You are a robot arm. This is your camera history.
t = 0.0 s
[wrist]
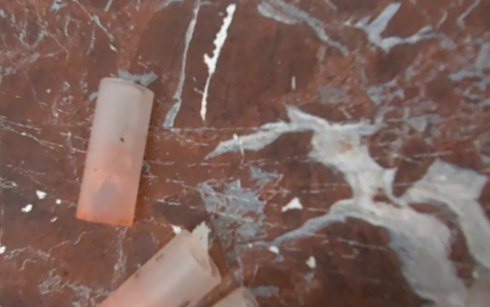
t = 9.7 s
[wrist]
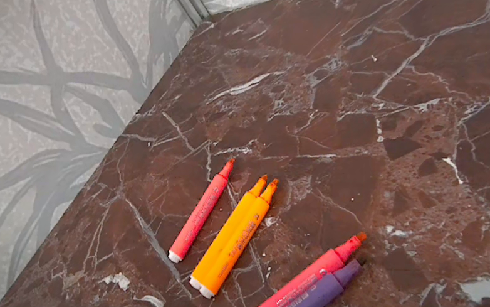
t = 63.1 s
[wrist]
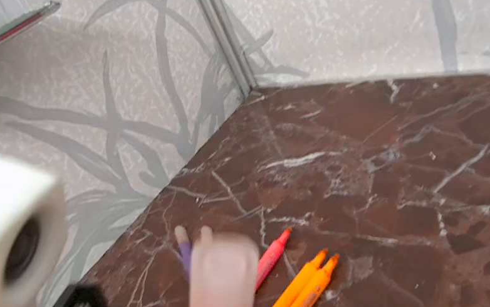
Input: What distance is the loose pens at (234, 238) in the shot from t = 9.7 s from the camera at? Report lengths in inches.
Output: Roughly 15.3 inches.
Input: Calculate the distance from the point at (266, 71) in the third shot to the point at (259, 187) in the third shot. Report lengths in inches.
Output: Somewhere around 13.3 inches.
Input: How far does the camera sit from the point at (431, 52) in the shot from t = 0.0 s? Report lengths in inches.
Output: The point at (431, 52) in the shot from t = 0.0 s sits about 4.3 inches away.
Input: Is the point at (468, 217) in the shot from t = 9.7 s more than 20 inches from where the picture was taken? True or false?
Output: False
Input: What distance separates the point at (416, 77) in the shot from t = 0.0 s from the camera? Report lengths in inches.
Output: Close to 4.3 inches.
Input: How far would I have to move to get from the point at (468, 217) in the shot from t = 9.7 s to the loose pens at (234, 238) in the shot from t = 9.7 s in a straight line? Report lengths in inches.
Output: 7.2 inches or so.
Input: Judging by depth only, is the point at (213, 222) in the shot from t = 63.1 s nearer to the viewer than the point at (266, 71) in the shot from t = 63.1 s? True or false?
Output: True
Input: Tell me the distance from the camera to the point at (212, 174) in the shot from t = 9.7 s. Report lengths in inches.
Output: Roughly 19.3 inches.
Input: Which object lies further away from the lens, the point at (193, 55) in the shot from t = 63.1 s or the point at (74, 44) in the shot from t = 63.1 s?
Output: My answer is the point at (193, 55) in the shot from t = 63.1 s.
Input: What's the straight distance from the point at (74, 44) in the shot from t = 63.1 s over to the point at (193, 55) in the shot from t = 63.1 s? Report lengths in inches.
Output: roughly 9.4 inches
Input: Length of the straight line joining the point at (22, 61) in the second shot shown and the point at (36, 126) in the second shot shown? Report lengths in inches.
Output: It's about 3.8 inches.
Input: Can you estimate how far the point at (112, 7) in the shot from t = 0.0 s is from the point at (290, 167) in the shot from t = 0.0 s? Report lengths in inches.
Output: My estimate is 2.9 inches.
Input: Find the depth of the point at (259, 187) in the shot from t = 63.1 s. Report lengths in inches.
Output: Roughly 23.8 inches.
